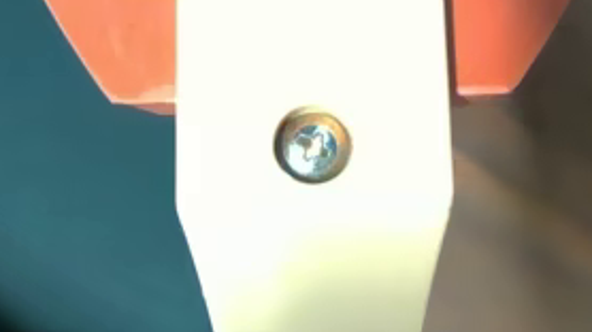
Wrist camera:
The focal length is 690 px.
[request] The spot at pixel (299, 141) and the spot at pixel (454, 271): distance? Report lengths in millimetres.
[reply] approximately 203 millimetres
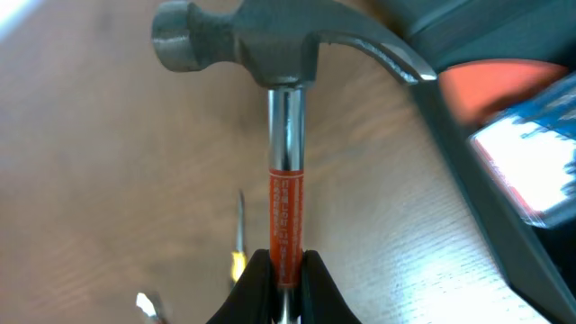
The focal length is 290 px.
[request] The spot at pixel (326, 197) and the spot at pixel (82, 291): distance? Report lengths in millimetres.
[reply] approximately 263 millimetres
